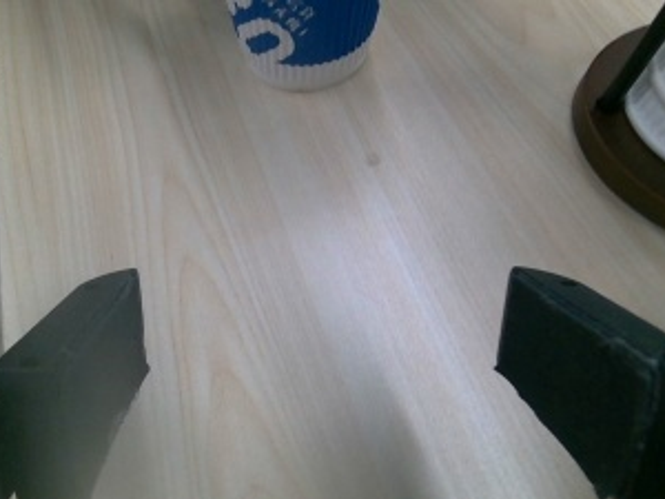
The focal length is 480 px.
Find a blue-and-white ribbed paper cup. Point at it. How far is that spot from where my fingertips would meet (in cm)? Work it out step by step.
Where the fingertips would meet: pixel (316, 293), depth ≈ 11.2 cm
Blue-and-white ribbed paper cup: pixel (304, 38), depth ≈ 18.2 cm
Ahead = object depth - fingertip depth = 18.2 - 11.2 = 7.0 cm
Right of the fingertips ≈ 0.1 cm
Down from the fingertips ≈ -9.2 cm
Distance = √(ahead² + right² + down²) = √(7.0² + 0.1² + (-9.2)²) = 11.6 cm
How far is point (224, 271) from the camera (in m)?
0.173
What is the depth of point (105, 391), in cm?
8.0
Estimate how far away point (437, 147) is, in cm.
19.0
